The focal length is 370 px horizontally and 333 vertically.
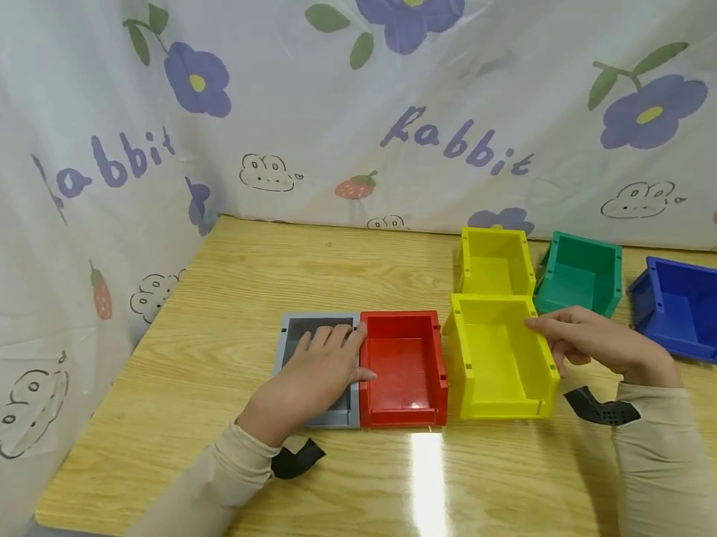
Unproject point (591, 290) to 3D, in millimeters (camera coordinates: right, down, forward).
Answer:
(394, 41, 595)

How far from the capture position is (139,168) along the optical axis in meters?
0.522

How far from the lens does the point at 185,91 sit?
53.2cm

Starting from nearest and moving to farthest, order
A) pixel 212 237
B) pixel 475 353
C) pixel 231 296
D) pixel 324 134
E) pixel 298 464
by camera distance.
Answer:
pixel 298 464 → pixel 475 353 → pixel 324 134 → pixel 231 296 → pixel 212 237

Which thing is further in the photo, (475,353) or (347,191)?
(347,191)

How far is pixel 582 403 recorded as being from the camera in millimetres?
363

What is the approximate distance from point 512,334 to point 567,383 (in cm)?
14.2

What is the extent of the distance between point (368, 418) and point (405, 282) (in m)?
0.260

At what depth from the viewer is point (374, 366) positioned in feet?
1.736

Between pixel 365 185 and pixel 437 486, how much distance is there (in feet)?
1.595

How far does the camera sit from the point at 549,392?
393mm

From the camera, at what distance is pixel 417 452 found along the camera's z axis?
44.9 cm

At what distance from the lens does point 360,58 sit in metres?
0.443

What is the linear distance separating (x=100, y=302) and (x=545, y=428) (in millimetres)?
588

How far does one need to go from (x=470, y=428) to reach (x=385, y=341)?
17.1cm

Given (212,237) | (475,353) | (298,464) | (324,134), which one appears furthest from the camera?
(212,237)

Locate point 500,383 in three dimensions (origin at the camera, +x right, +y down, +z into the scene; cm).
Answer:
(18.2, 16.4, 45.8)

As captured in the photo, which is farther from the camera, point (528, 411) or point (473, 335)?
point (473, 335)

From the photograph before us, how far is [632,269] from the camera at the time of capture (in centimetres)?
61.3

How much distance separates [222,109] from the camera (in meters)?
0.542

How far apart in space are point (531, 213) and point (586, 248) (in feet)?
0.360

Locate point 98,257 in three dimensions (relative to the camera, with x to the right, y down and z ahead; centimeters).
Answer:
(-33.2, -1.6, 49.2)
